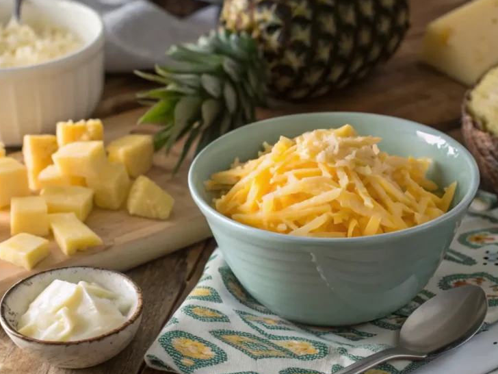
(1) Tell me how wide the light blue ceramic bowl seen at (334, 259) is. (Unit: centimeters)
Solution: About 14.4 centimeters across.
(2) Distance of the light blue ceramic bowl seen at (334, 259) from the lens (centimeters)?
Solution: Estimated at 67.5 centimeters.
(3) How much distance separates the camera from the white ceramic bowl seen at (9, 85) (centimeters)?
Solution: The depth is 91.2 centimeters.
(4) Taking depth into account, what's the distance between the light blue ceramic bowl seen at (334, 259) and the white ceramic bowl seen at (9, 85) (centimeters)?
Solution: That's roughly 35.2 centimeters.
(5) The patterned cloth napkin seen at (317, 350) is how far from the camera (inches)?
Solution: About 27.4 inches.
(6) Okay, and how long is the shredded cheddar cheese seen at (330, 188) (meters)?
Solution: 0.145 meters.
